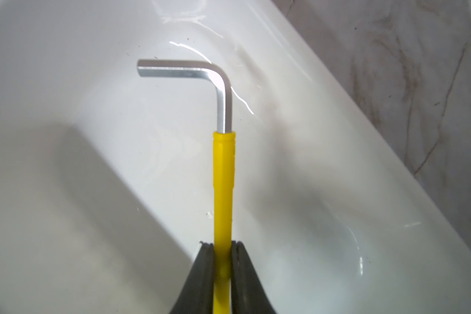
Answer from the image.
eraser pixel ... Eraser not found.
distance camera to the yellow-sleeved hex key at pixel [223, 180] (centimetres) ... 7.7
